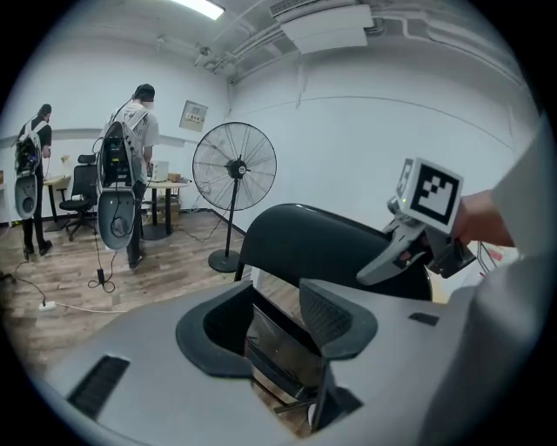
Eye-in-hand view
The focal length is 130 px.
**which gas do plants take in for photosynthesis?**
carbon dioxide

**Work out how far the standing fan seen at column 233, row 170 is from the surface at column 327, row 192. Give it in cm. Number only.**
99

**Tell which is farther away: the surface at column 270, row 137 or the standing fan seen at column 233, row 170.**
surface at column 270, row 137

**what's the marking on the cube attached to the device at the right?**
black and white square fiducial-style pattern

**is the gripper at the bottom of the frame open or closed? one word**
Open

**In this picture, how far from the camera is the surface at column 192, row 155? Give it in cm. Number only.**
232

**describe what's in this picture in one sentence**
A fisheye view over a gripper shows a white-walled room with a standing fan, a black chair, and two people wearing backpack-like gear near desks at the left.

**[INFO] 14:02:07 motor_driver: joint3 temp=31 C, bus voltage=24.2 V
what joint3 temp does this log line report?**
31 C

